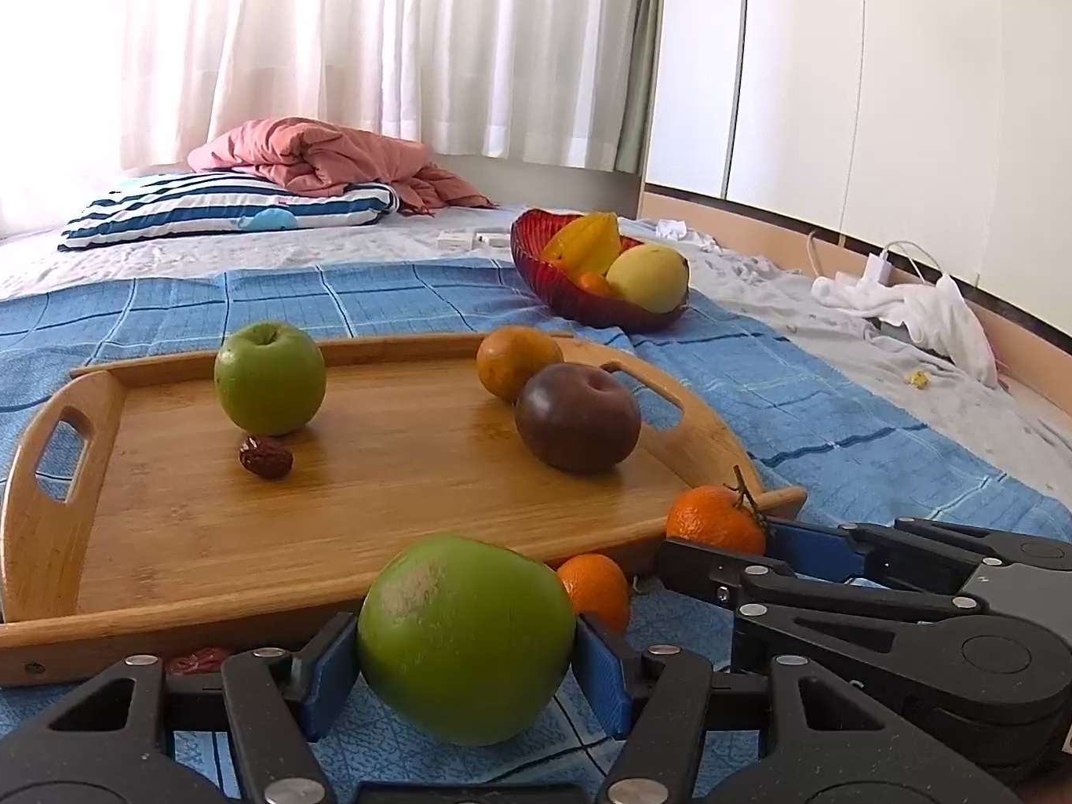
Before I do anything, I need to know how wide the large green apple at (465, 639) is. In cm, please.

5.1

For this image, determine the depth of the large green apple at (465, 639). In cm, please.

12.5

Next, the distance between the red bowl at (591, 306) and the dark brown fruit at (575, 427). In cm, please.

33.4

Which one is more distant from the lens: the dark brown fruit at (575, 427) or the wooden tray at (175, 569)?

dark brown fruit

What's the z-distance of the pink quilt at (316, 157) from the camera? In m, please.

1.027

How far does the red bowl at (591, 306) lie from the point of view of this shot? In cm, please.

57.3

